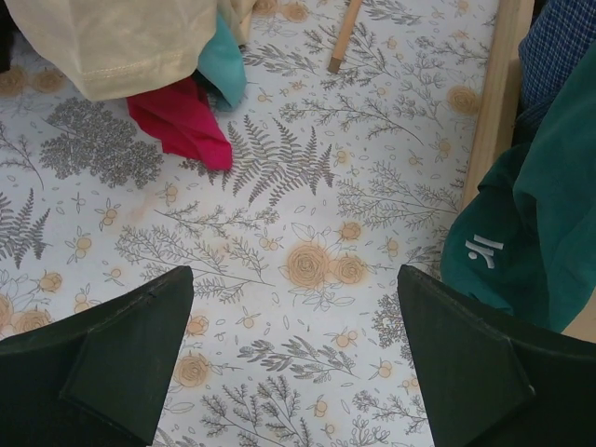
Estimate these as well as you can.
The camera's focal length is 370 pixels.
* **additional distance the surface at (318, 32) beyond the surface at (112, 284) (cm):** 8.9
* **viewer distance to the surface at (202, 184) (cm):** 36.8
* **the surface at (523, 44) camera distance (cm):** 33.3
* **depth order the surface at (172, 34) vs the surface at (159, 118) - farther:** surface at (159, 118)
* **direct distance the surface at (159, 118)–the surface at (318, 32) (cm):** 21.2
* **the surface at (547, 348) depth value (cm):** 6.8
